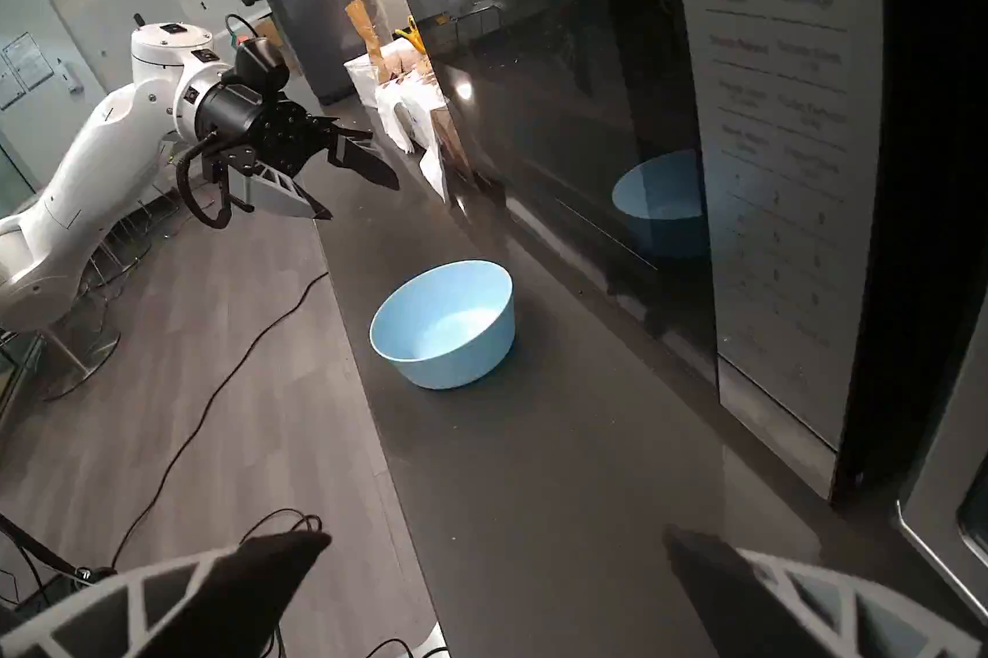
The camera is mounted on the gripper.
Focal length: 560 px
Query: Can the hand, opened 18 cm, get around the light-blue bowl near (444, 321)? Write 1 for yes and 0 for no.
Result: 1
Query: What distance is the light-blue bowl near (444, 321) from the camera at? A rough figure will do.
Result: about 0.49 m
